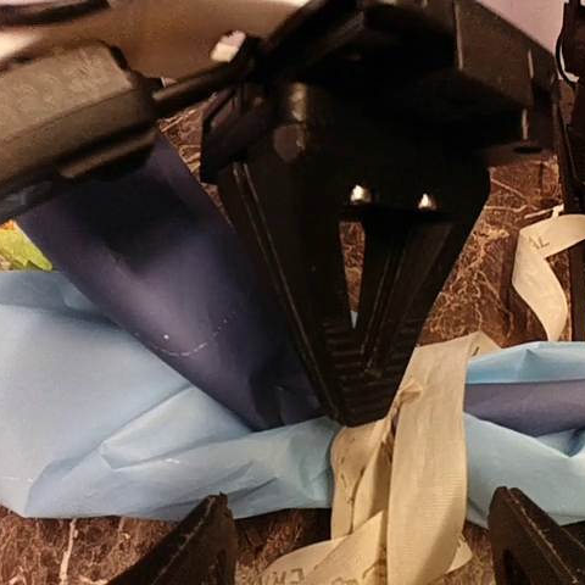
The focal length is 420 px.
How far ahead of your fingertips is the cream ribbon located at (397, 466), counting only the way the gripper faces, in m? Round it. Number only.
0.03
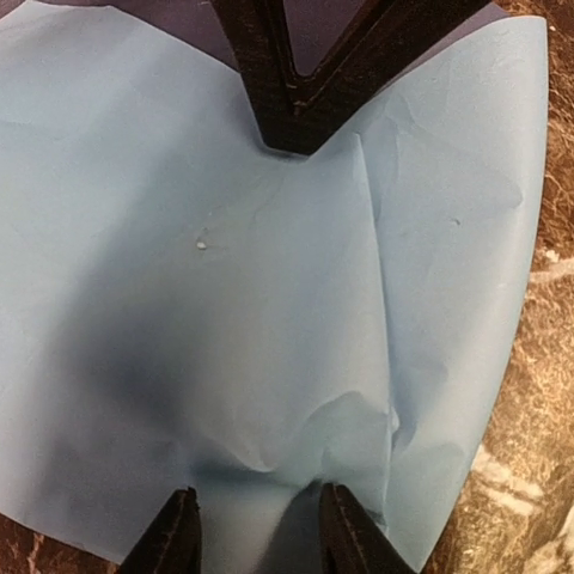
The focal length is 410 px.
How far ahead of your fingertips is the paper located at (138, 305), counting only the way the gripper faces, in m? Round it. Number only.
0.04
